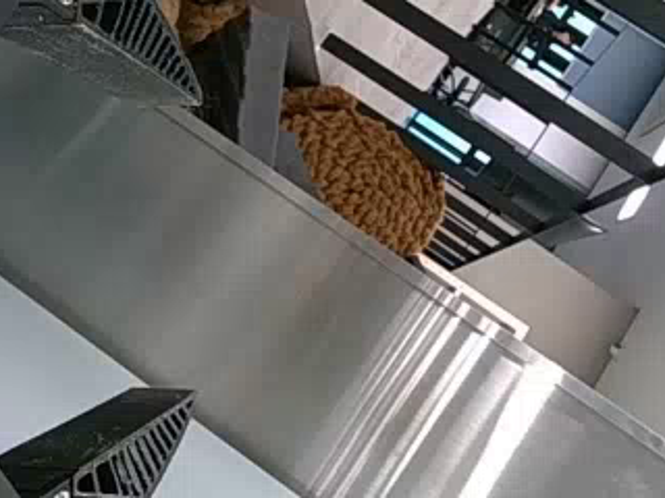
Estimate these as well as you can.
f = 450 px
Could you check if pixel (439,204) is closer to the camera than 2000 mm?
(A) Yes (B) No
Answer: A
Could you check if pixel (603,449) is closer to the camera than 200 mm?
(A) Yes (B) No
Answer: B
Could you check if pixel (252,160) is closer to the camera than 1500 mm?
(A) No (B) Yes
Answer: B
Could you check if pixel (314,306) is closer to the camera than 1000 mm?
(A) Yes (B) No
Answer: A
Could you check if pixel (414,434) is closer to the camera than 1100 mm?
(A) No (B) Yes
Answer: B
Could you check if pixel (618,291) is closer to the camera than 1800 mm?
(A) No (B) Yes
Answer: A
